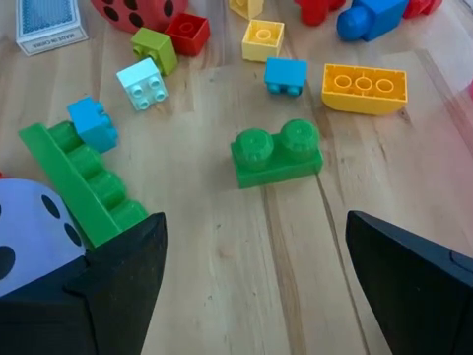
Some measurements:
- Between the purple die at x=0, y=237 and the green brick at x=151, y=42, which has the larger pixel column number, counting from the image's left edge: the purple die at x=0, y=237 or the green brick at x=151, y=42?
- The green brick
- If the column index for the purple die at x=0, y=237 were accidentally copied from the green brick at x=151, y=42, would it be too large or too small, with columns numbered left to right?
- Too large
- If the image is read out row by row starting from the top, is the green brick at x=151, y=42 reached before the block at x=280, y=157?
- Yes
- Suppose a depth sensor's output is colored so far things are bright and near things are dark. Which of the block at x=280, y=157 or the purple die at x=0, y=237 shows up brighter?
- The block
